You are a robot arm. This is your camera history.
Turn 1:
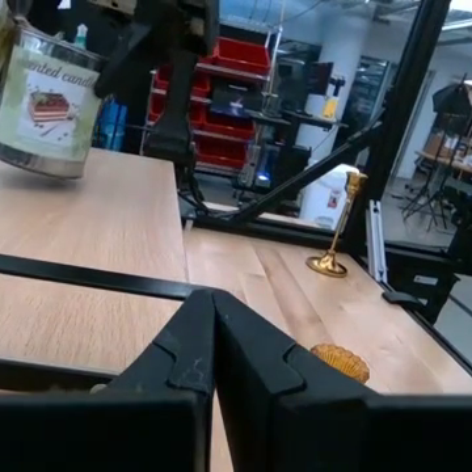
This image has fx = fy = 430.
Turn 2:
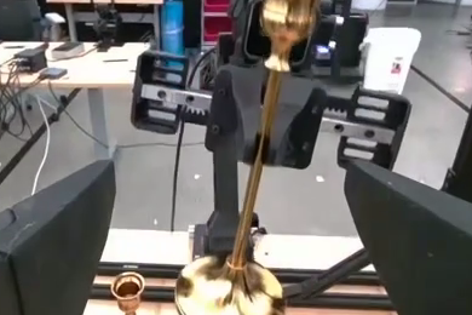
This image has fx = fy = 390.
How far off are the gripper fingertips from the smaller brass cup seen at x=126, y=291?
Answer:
34 cm
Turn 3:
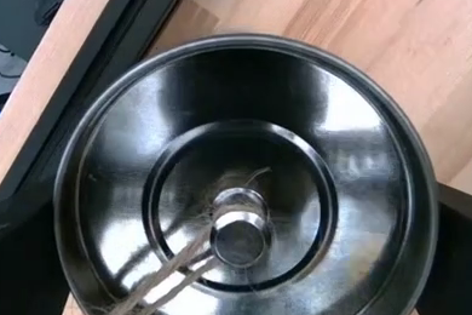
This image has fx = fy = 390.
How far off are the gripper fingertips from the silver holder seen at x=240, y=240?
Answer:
3 cm
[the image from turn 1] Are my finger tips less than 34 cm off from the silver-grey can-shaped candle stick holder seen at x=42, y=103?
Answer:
yep
